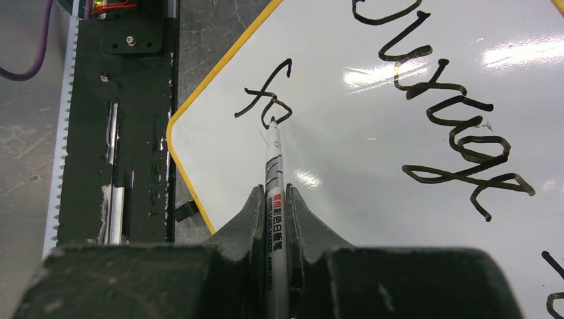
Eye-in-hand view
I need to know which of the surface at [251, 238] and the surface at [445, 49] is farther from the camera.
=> surface at [445, 49]
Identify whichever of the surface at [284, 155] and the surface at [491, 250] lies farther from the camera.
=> surface at [284, 155]
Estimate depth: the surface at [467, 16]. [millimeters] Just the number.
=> 135
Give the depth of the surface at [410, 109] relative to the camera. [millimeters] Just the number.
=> 156
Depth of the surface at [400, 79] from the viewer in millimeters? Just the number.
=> 156
